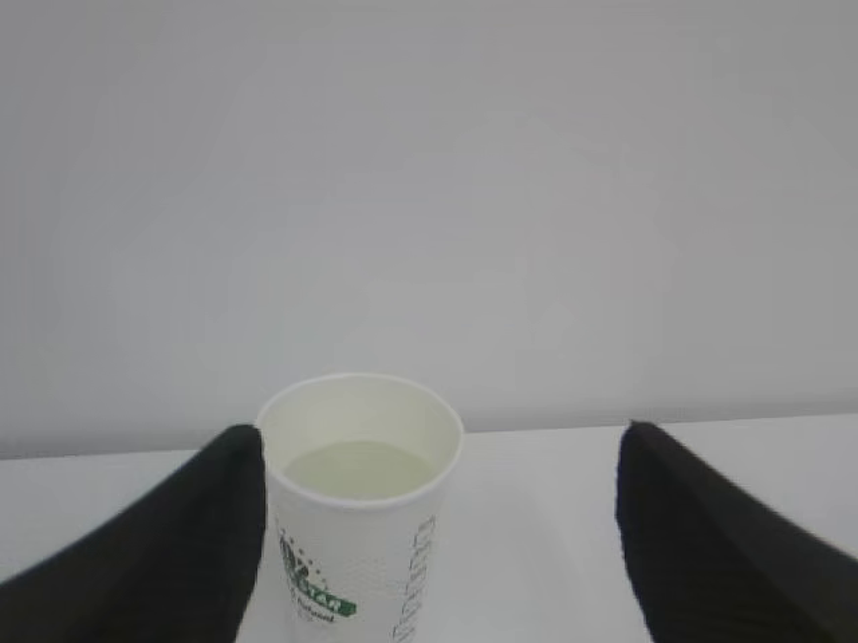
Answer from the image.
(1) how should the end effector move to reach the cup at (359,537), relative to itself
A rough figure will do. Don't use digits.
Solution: Left three centimetres; down nine centimetres; forward nine centimetres
